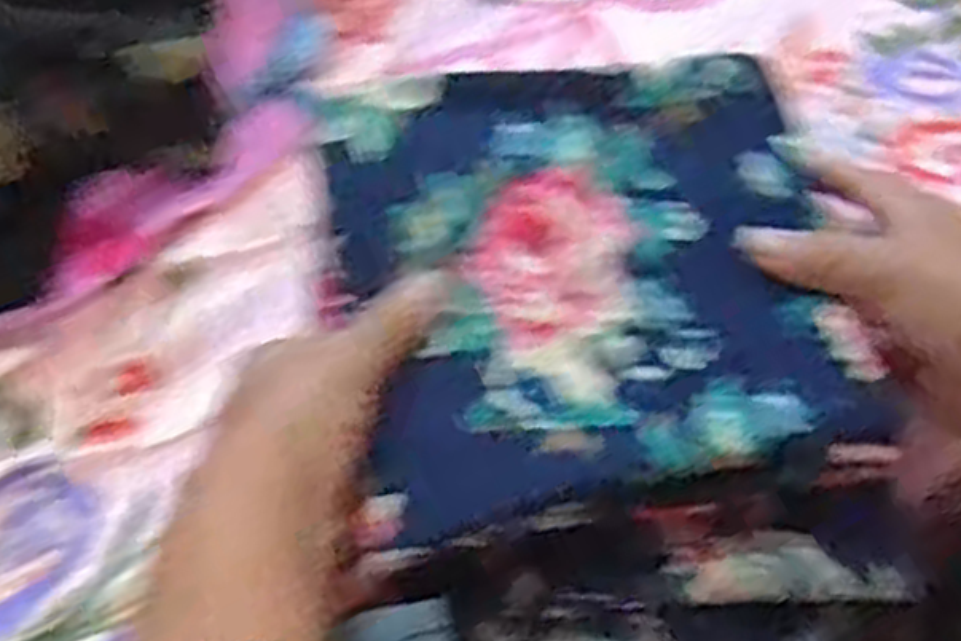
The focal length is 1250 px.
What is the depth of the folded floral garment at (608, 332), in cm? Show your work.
Edges: (329, 306), (816, 208)
Actual size ~ 19.5 cm
Size in the image = sqrt((816 - 329)**2 + (306 - 208)**2) = 497 px
Distance from the camera = focal length * actual size / size in the image = 1250 * 19.5 / 497 = 49.0 cm
